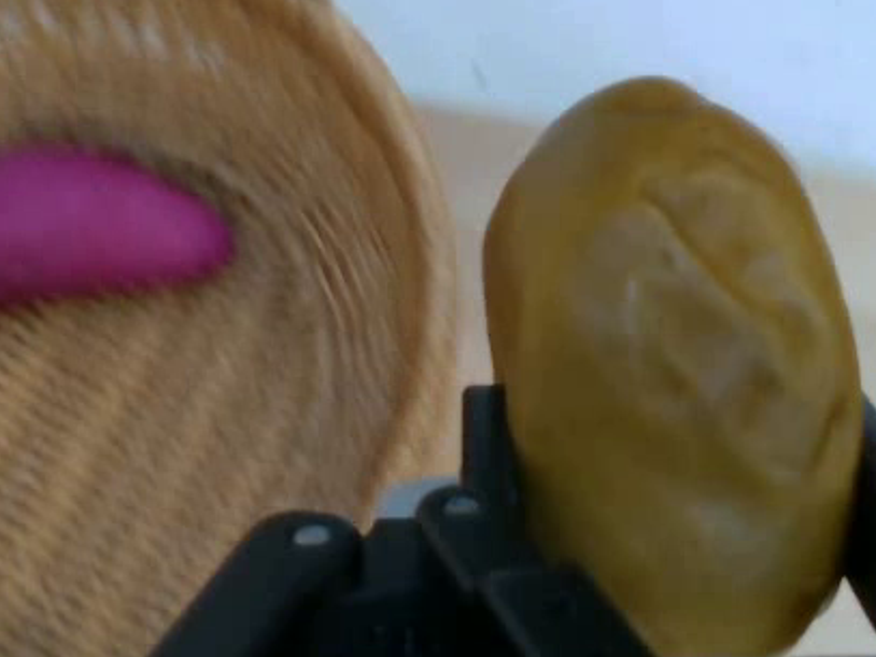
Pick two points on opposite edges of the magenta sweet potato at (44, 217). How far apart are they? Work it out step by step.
Real span ≈ 4.9 cm
Edges: (34, 146), (57, 299)
Span in the image = sqrt((57 - 34)^2 + (299 - 146)^2) = 155 px
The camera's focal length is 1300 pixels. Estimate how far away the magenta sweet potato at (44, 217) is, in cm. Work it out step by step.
Distance = focal length * real span / span in the image = 1300 * 4.9 / 155 = 41.1 cm
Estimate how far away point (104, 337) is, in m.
0.411
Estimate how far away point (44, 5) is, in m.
0.428
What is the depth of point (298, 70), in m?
0.399
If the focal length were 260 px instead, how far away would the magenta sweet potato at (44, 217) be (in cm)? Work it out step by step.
Distance = focal length * real span / span in the image = 260 * 4.9 / 155 = 8.2 cm
